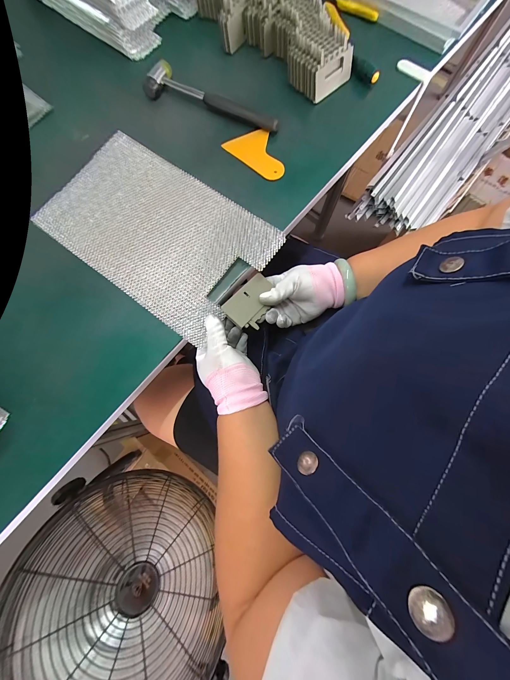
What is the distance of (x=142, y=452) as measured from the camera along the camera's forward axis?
847 mm

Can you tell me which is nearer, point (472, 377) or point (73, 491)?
point (472, 377)

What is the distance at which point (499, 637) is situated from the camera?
8.5cm

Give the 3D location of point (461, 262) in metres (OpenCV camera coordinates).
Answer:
(0.148, -0.056, 0.179)

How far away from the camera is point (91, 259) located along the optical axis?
1.198ft

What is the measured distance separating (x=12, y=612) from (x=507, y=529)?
80.7 cm

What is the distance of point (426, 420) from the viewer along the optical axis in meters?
0.14

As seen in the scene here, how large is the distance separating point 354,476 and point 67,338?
1.283 ft

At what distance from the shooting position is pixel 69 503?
0.58 metres

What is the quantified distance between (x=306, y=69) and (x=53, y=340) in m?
0.56

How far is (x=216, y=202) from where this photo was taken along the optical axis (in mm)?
365

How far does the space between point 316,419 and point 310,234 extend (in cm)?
109.7

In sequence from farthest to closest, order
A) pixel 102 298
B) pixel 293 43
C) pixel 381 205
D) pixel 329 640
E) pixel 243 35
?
pixel 381 205, pixel 243 35, pixel 293 43, pixel 102 298, pixel 329 640

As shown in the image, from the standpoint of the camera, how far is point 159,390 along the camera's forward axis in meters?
0.48

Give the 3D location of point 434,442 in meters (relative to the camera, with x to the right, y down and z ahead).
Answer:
(0.094, 0.054, 0.131)

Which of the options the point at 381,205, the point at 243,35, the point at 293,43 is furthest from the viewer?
the point at 381,205

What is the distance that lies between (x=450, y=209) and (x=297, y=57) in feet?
1.42

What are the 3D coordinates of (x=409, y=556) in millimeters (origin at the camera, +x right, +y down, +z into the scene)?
(66, 92, 107)

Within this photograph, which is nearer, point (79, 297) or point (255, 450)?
point (255, 450)

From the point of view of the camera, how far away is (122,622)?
48.0cm

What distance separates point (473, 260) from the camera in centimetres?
17.4

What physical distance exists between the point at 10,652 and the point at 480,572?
76.2 cm

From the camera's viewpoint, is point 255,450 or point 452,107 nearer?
point 255,450
